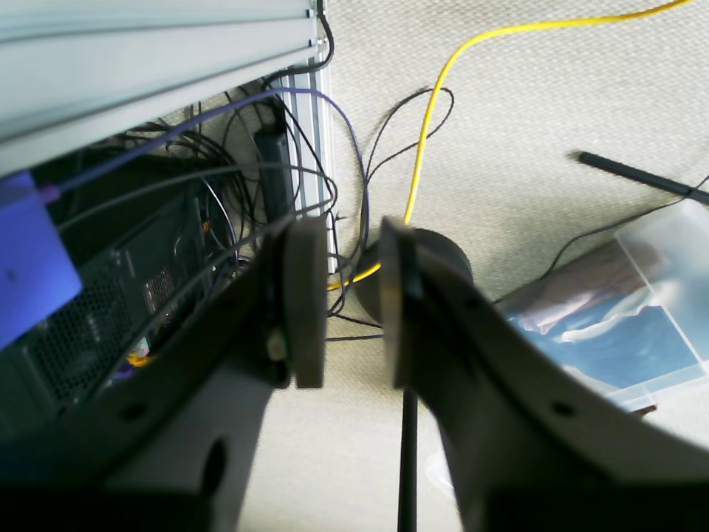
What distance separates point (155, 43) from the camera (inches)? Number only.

8.4

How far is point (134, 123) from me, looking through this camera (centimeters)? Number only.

20.5

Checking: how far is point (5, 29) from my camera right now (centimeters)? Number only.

13.5

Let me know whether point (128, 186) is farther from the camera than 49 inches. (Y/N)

N

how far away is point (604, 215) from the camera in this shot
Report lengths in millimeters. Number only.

646

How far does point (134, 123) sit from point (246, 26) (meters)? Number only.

0.160

